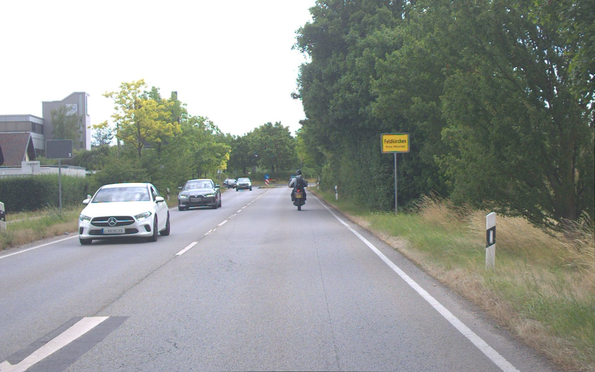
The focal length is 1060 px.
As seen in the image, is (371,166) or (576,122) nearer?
(576,122)

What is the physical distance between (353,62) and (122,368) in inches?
1349

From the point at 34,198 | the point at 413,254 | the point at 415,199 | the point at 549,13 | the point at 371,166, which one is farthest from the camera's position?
the point at 34,198

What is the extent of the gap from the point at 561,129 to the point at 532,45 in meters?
1.51

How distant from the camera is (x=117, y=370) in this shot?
8.21 metres

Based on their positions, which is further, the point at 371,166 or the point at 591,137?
the point at 371,166

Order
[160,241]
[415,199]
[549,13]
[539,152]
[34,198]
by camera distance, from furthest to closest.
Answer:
[34,198] → [415,199] → [160,241] → [539,152] → [549,13]

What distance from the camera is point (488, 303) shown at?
12.2 metres

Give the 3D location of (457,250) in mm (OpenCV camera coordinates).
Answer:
(2950, 1237, 19318)

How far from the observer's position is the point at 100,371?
8.13m

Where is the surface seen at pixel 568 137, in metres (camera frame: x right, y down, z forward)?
(4.82, -0.78, 18.72)

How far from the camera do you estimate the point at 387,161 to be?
39729mm

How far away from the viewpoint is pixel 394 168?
128ft

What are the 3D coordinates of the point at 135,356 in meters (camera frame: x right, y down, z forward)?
(-1.33, 1.43, 8.81)

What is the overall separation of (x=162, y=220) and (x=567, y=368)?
17.9 metres

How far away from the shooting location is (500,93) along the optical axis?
18.6 metres

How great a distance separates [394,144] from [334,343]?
90.0ft

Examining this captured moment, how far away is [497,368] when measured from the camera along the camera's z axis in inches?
326

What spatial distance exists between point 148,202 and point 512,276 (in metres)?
13.4

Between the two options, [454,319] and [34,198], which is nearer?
[454,319]

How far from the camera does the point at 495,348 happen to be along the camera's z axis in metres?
9.14

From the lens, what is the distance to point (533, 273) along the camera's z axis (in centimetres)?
1459

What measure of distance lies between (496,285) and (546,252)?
15.2 ft
